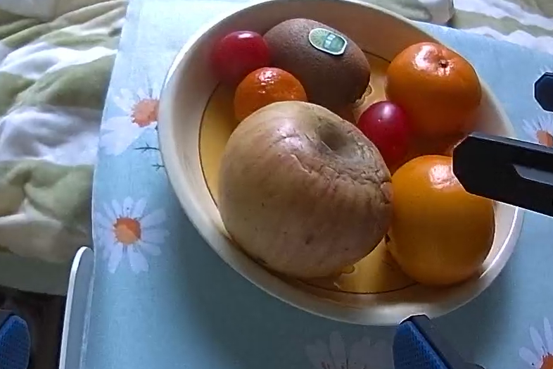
[request] For a robot that picked up the kiwi, which way would it carry it to reach the bowl at 194,111, left or right in the frame?
[reply] left
[request] As the image shows it, is the bowl at 194,111 left or right of the wrinkled brownish apple?
[reply] left
[request] Getting the green sticker to the bowl at 194,111 means moving it which way on screen, right or left?
[reply] left
[request] Which way, up or down in the image, would the green sticker have to slide to end up at the bowl at 194,111?
[reply] down
